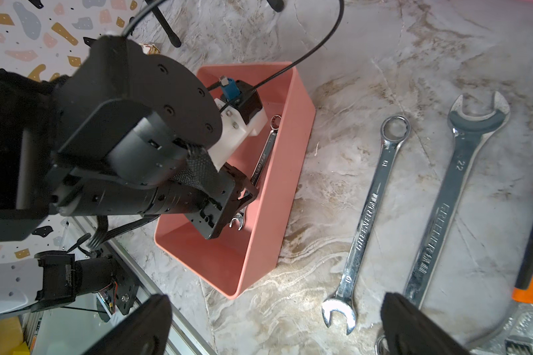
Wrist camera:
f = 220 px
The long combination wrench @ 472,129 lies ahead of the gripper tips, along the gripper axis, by 0.143 m.
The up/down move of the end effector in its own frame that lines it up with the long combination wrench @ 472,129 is 0.032 m up.
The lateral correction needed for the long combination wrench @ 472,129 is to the right.
